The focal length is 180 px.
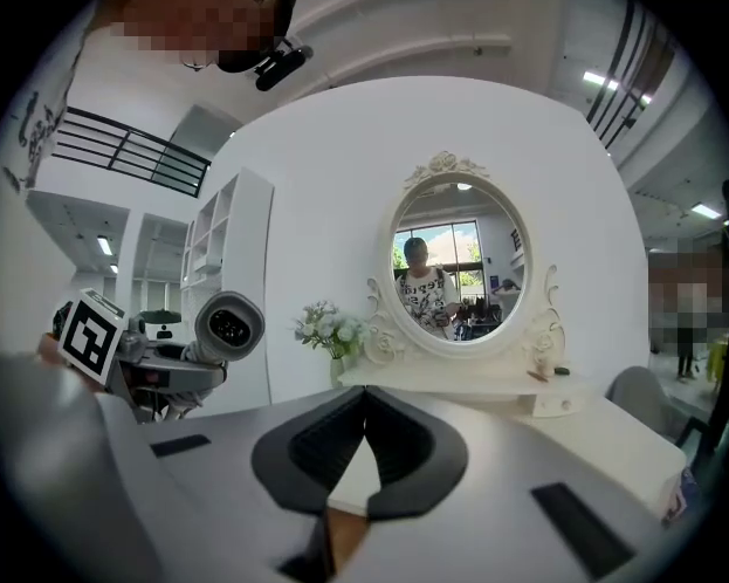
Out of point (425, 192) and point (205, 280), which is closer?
point (425, 192)

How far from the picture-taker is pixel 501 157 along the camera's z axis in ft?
1.501

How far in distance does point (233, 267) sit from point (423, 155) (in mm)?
998

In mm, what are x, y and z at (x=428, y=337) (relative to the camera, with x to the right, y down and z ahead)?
(201, 143, 523)

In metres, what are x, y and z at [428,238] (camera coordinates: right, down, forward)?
(0.224, -0.186, 0.586)

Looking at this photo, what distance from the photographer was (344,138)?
770 millimetres

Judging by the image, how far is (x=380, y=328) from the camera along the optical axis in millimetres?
588

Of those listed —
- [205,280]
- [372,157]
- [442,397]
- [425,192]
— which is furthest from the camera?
[205,280]

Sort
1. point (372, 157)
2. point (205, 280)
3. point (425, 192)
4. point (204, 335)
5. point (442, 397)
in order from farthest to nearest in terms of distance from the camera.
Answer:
point (205, 280) → point (372, 157) → point (425, 192) → point (442, 397) → point (204, 335)

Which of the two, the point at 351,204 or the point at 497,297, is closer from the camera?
the point at 497,297

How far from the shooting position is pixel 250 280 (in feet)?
2.831

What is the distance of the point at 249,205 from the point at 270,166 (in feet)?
1.541

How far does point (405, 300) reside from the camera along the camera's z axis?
0.582 meters

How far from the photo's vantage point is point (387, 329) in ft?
1.890

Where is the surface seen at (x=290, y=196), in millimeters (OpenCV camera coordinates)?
(-417, -544, 899)

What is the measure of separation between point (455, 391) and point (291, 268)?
0.822 meters

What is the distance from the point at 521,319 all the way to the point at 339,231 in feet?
2.334

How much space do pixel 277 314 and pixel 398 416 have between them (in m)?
0.916

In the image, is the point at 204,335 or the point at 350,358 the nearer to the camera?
the point at 204,335

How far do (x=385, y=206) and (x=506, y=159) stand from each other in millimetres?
489

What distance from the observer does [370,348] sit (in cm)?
59.3

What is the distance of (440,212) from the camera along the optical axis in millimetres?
575

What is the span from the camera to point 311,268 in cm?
76.7
